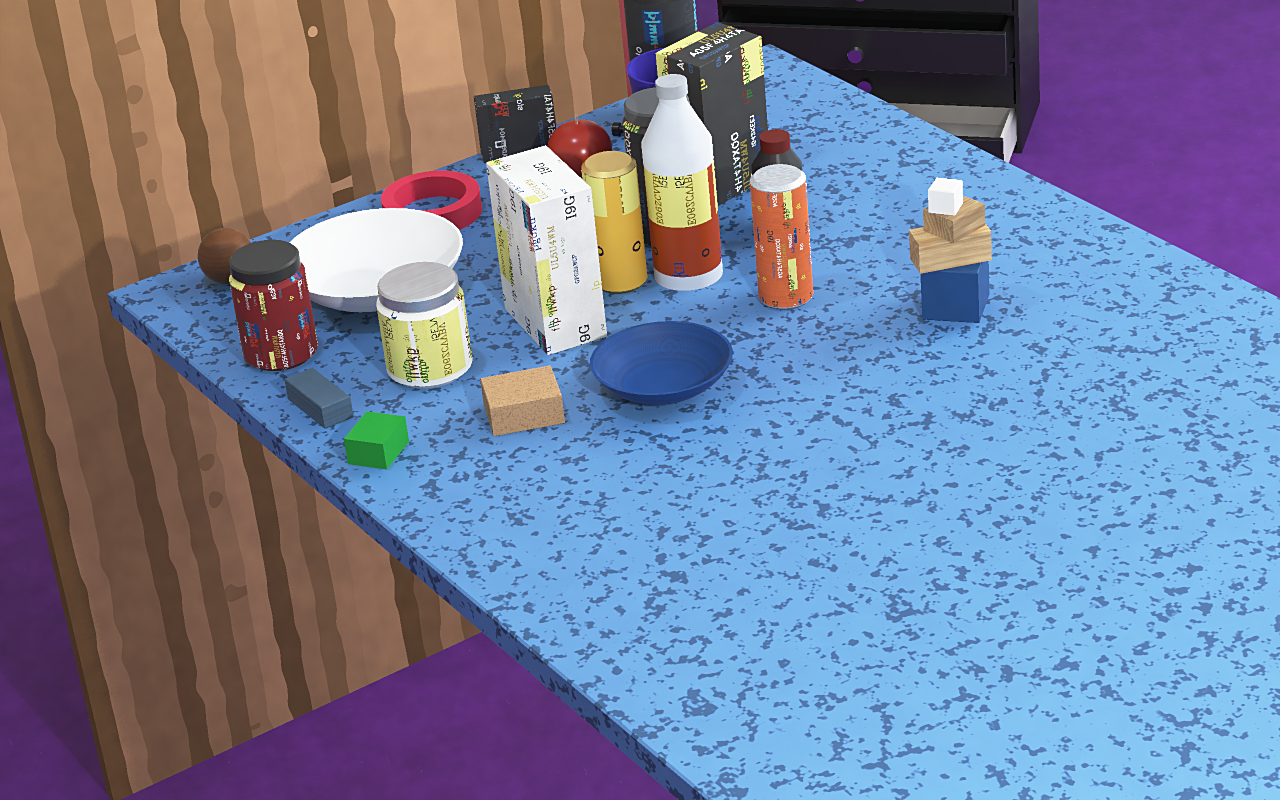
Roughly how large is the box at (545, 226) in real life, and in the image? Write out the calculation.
Actual size ≈ 19.4 cm
Edge pixels: (535, 148), (561, 350)
Size in the image = √((561 − 535)² + (350 − 148)²) = 204 px
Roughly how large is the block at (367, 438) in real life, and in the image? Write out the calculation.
Actual size ≈ 5.5 cm
Edge pixels: (346, 436), (406, 444)
Size in the image = √((406 − 346)² + (444 − 436)²) = 61 px
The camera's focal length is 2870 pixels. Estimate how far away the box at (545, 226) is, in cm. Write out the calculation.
Distance = focal length × actual size / size in the image = 2870 × 19.4 / 204 = 272.9 cm
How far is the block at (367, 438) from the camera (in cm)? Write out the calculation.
Distance = focal length × actual size / size in the image = 2870 × 5.5 / 61 = 258.8 cm
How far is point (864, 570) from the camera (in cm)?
238.0
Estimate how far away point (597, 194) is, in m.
2.758
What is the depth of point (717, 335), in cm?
267.1
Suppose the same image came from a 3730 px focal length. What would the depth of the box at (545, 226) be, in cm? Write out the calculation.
Distance = focal length × actual size / size in the image = 3730 × 19.4 / 204 = 354.7 cm
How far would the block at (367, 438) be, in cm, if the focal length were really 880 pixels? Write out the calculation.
Distance = focal length × actual size / size in the image = 880 × 5.5 / 61 = 79.3 cm
